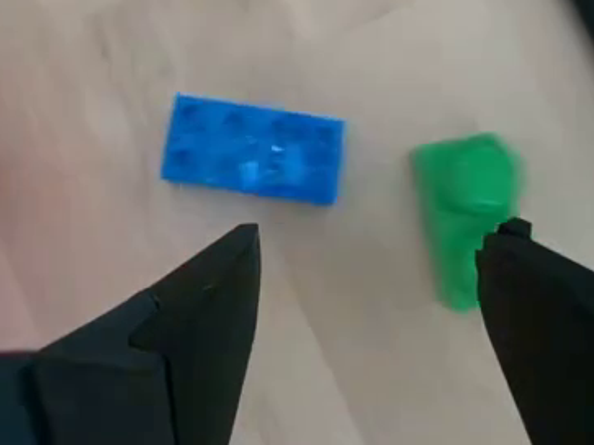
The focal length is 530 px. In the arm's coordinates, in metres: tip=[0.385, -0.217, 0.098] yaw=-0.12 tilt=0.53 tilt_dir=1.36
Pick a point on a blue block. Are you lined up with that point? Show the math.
Blue block: pixel (254, 151)
Where the gripper would land: (326, 243)
Offset right in the picture ≈ -0.027 m
Offset up in the picture ≈ 0.033 m
Picture right, in the arm's axes = (cos(yaw), sin(yaw)) = (cos(-0.12), sin(-0.12)) = (0.993, -0.120)
Picture up, in the arm's axes = (-sin(yaw), cos(yaw)) = (0.120, 0.993)
Move = offset right × picture right + offset up × picture up = -0.027 × (0.993, -0.120) + 0.033 × (0.120, 0.993) = (-0.023, 0.036) m
New position = tip + move = (0.385, -0.217) + (-0.023, 0.036) = (0.362, -0.181) m
Length of the move = √((-0.023)² + 0.036²) = 0.043 m
Lined up (within 0.02 m)? 0.043 ≥ 0.02, so no
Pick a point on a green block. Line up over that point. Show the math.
Green block: pixel (463, 208)
Where the gripper would land: (326, 243)
Offset right in the picture ≈ 0.046 m
Offset up in the picture ≈ 0.013 m
Picture right, in the arm's axes = (cos(yaw), sin(yaw)) = (cos(-0.12), sin(-0.12)) = (0.993, -0.120)
Picture up, in the arm's axes = (-sin(yaw), cos(yaw)) = (0.120, 0.993)
Move = offset right × picture right + offset up × picture up = 0.046 × (0.993, -0.120) + 0.013 × (0.120, 0.993) = (0.047, 0.007) m
New position = tip + move = (0.385, -0.217) + (0.047, 0.007) = (0.432, -0.210) m
Length of the move = √(0.047² + 0.007²) = 0.048 m
Lined up before moving (within 0.02 m)? 0.048 ≥ 0.02, so no
